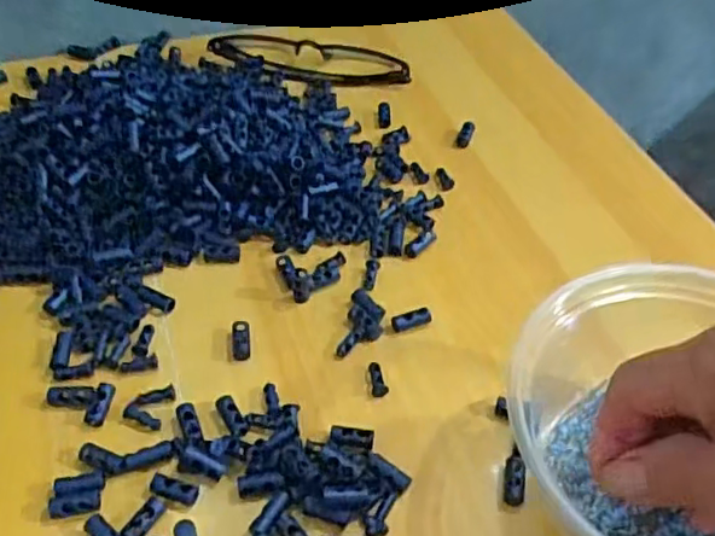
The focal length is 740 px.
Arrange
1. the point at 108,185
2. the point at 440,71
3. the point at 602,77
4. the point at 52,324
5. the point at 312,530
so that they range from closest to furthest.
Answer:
the point at 312,530 → the point at 52,324 → the point at 108,185 → the point at 440,71 → the point at 602,77

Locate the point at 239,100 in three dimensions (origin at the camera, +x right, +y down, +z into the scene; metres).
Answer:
(-0.068, -0.097, 0.430)

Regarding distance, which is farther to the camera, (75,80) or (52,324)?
(75,80)

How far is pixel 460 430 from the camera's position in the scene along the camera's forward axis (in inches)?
12.41

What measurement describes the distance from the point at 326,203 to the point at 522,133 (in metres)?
0.146

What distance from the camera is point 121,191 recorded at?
38.1cm

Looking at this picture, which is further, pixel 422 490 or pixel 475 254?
pixel 475 254

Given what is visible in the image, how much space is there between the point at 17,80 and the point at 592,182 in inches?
14.37

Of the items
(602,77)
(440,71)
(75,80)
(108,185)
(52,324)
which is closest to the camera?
(52,324)

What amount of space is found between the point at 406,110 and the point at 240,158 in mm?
130

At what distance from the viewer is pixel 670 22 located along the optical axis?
69.1cm

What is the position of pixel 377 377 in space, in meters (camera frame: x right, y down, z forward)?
(0.009, 0.048, 0.327)

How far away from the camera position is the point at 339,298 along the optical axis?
361 mm

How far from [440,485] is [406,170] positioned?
19.5cm

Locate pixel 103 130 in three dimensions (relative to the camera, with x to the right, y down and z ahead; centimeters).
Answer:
(-13.7, -7.4, 39.9)

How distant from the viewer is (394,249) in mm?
384

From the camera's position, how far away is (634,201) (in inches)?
16.69

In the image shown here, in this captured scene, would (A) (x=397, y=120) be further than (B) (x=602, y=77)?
No

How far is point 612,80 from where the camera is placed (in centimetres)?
69.3

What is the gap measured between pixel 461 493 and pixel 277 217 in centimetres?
17.2

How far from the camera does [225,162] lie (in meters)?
0.388

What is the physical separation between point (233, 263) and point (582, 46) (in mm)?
436

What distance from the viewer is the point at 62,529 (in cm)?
27.6
